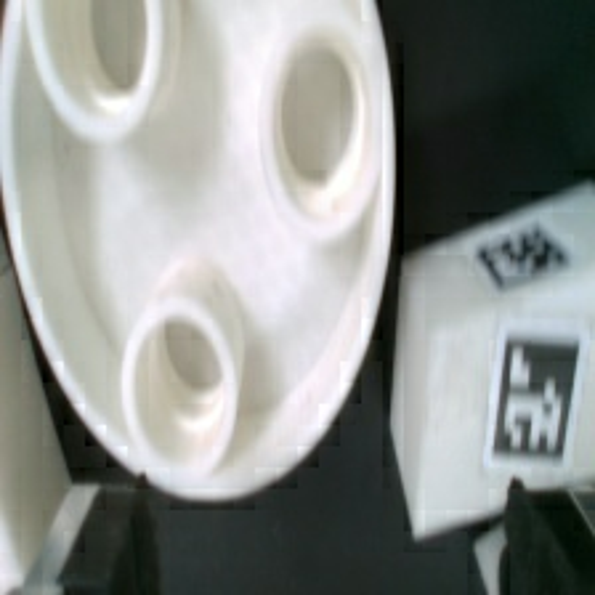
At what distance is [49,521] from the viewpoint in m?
0.146

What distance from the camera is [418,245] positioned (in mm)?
143

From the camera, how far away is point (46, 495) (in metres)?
0.146

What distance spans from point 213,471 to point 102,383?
0.120 feet

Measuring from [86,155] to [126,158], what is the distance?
11 mm

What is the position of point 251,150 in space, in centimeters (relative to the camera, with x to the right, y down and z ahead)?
(-1.6, -2.5, 12.8)

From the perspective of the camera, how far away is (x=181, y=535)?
0.543ft

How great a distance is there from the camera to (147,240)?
0.434 ft

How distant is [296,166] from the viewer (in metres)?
0.133

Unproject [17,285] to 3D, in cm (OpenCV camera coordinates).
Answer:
(-9.7, -0.1, 14.4)

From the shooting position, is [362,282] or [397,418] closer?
[362,282]

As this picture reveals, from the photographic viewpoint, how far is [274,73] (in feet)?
0.344

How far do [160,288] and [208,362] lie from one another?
0.022m

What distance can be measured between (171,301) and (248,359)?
0.033 metres

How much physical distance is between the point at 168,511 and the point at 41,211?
0.079 m

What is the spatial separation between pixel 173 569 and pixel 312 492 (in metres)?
0.059

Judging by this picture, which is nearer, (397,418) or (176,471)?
(176,471)

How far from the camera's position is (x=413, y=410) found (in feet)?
0.413

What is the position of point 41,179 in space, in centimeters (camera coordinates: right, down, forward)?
(-7.3, -1.8, 11.8)

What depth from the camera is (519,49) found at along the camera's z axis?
0.132 metres
